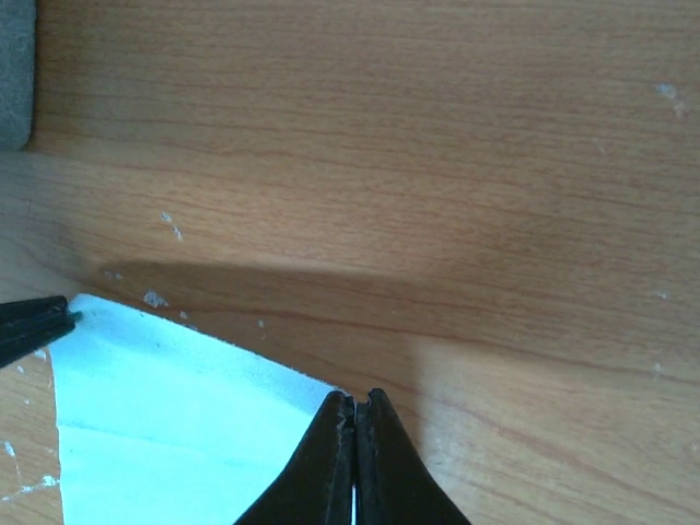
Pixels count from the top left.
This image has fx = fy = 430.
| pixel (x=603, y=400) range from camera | 0.11 m |
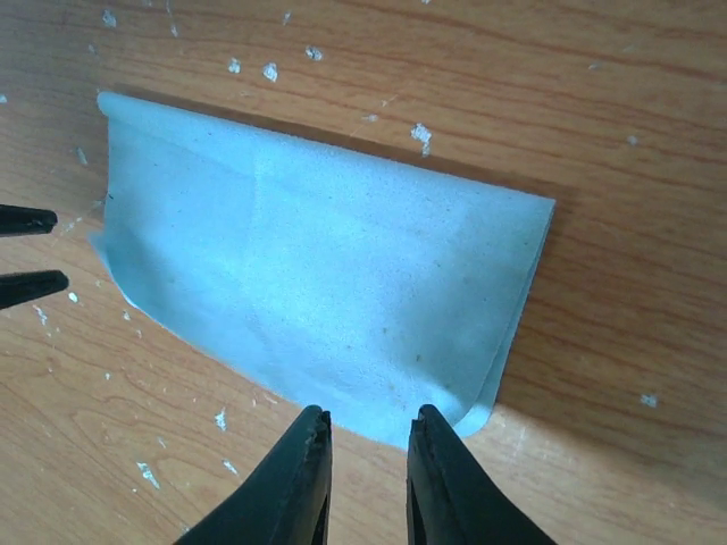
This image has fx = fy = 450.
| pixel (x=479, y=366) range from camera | 0.10 m |
